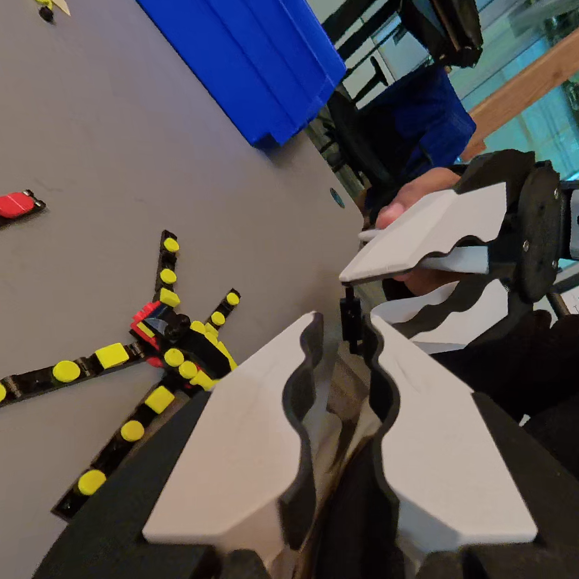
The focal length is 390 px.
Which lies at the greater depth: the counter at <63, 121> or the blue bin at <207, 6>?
The blue bin
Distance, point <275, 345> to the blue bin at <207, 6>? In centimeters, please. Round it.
38 cm
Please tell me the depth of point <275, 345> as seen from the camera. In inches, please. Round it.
4 in
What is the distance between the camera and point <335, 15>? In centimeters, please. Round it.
153 cm
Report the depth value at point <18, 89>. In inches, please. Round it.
9 in
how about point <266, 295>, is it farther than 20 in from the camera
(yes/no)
No
